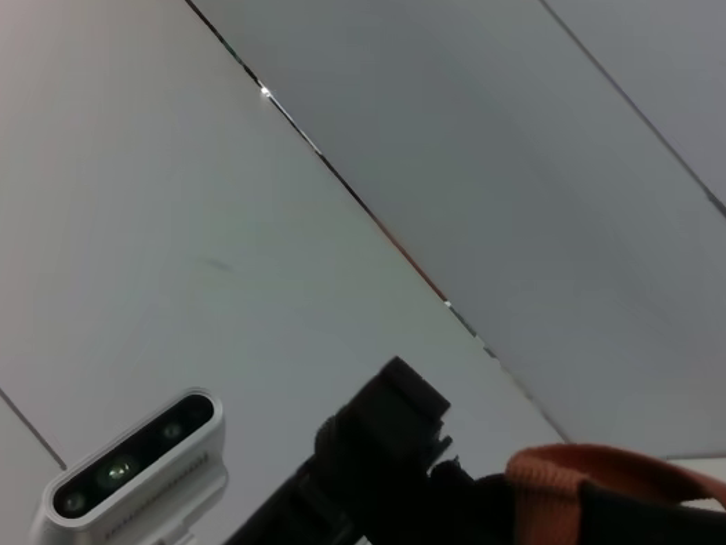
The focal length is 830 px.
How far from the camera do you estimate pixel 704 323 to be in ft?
2.410

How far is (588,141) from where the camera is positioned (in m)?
0.681

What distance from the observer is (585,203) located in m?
0.727

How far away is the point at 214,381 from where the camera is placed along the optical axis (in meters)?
0.860

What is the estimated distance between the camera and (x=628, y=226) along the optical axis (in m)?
0.715

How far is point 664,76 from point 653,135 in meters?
0.055

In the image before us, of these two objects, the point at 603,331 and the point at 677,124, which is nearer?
the point at 677,124

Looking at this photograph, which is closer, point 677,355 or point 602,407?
point 677,355

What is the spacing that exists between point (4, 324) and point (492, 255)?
0.486 meters

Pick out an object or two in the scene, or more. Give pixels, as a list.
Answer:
- orange strap (548, 513)

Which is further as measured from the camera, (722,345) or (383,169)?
(383,169)

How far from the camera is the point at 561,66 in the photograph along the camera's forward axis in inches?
25.62

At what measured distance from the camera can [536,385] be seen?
0.940m

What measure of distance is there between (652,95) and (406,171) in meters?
0.291

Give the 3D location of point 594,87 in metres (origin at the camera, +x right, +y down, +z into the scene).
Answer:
(0.176, -0.141, 0.645)

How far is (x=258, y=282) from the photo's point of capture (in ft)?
2.930

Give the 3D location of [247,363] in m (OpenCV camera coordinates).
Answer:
(-0.121, 0.096, 0.873)

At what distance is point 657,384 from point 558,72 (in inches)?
13.31
